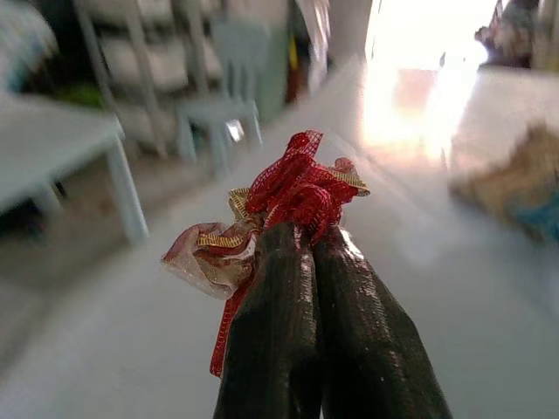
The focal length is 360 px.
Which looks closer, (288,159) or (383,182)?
(288,159)

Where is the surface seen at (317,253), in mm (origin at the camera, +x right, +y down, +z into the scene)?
(8, 10, 82)

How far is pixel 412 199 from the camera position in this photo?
0.266m

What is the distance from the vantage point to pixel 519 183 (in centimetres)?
23.9

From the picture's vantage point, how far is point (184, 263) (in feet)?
0.388

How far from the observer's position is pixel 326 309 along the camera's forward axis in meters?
0.068

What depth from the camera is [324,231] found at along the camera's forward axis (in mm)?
88

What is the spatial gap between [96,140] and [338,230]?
100.8 centimetres

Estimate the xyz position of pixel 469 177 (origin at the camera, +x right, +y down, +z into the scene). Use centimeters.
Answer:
(15.1, -2.7, 28.7)

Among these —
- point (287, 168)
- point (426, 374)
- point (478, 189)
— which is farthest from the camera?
point (478, 189)

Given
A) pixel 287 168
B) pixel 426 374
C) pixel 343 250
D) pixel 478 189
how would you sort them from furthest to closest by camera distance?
pixel 478 189
pixel 287 168
pixel 343 250
pixel 426 374

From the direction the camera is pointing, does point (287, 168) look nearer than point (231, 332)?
No

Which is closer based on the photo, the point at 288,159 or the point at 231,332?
the point at 231,332

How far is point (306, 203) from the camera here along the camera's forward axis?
0.312 ft

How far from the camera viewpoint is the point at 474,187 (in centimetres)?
26.4

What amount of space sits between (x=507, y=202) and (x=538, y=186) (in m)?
0.021

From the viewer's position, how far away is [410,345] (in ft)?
0.199

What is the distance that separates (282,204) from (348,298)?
0.147 ft

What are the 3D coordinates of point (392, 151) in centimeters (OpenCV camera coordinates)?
(10.4, -5.6, 33.6)

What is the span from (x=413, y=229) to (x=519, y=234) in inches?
2.57

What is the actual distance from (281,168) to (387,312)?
2.41 inches

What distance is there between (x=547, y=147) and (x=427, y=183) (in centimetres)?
8.5

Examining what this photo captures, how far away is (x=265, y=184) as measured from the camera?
11.7 centimetres
